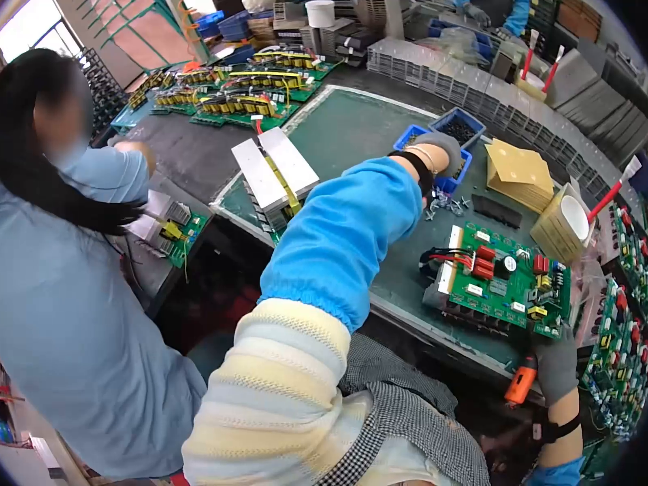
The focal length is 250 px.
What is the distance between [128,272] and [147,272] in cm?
6.7

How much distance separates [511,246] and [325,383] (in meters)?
0.327

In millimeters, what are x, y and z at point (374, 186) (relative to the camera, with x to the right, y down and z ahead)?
(52, -58, 247)

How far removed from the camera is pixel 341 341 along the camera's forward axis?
187 mm

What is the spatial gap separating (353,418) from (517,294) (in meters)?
0.277

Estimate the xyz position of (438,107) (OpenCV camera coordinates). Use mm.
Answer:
(320, -367, 557)

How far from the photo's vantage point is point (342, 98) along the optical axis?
604mm

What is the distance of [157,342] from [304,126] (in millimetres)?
568

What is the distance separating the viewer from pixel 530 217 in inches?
15.98

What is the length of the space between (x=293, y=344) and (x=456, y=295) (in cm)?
22.4

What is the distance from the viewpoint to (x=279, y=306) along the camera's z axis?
0.614 feet

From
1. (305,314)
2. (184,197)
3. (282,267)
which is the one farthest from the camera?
(184,197)

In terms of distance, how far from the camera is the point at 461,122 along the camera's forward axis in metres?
0.487

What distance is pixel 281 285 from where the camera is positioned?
0.675ft

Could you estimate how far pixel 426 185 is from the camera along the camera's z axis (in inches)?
11.96

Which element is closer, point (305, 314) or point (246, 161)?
point (305, 314)

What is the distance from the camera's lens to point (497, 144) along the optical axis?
1.340 feet

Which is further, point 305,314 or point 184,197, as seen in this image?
point 184,197

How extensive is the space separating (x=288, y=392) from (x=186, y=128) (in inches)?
32.26

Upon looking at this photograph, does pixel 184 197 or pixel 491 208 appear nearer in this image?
pixel 491 208

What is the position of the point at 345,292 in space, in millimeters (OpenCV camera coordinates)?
(18, 41, 203)

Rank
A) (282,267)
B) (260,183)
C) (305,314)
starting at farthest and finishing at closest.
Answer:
(260,183) → (282,267) → (305,314)

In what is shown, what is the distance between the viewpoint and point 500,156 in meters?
0.398
